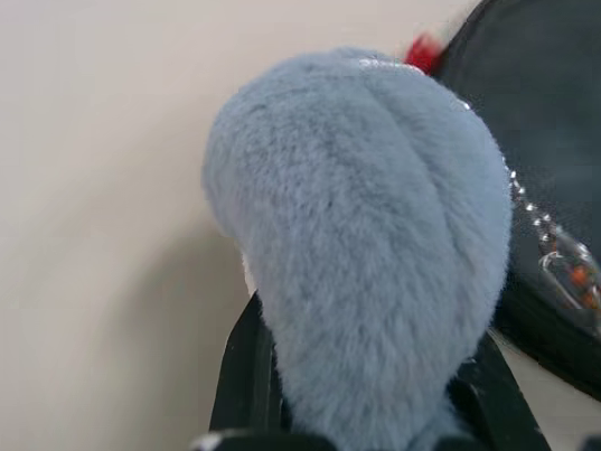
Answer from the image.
Compute the depth of point (588,340) in camera coordinates.
a) 7.1 inches b) 2.1 inches c) 3.8 inches
c
What is the depth value of the grey fur pompom seen at (368,241)?
a) 3.4 inches b) 2.3 inches
b
What is the true 3D distance from the grey fur pompom seen at (368,241) to point (398,374)?
0.7 inches.
